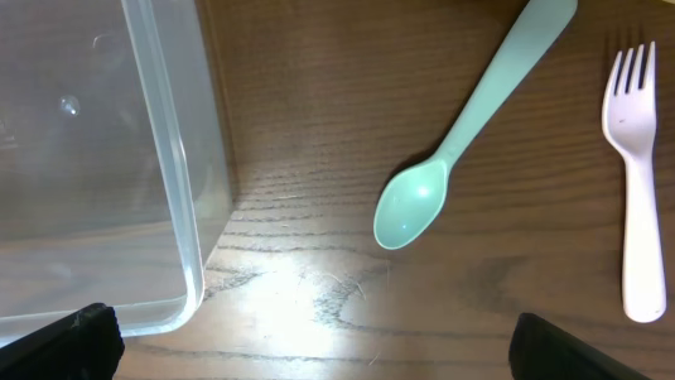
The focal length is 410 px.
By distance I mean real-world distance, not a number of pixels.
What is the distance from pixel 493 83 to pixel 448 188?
61 millimetres

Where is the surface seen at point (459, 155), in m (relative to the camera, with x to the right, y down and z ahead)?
(0.068, -0.019, 0.235)

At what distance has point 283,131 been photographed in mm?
232

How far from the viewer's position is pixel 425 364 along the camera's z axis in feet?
0.89

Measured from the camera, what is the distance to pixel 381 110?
229 millimetres

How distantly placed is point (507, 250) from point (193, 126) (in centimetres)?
19.6

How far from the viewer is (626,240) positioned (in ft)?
0.80

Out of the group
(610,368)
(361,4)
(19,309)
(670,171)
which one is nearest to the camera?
(610,368)

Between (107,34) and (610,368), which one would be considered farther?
(107,34)

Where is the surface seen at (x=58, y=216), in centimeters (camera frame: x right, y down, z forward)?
(-17.6, 1.7, 24.5)

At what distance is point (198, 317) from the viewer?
0.26 meters

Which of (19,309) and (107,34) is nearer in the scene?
(107,34)

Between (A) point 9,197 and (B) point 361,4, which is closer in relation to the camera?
(B) point 361,4

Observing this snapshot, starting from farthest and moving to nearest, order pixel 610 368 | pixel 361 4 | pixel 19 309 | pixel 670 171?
pixel 19 309 > pixel 670 171 > pixel 361 4 > pixel 610 368

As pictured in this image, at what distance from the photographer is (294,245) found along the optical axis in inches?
9.84

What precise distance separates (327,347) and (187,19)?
0.707 feet

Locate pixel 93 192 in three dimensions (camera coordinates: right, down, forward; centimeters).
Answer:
(-14.9, 0.2, 24.0)

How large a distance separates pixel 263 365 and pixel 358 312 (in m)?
0.08

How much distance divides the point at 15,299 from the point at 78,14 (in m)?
0.19

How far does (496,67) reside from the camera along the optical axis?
218mm

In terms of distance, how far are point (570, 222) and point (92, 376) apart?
0.812 feet

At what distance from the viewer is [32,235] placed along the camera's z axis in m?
0.25

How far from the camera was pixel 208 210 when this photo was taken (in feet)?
0.79
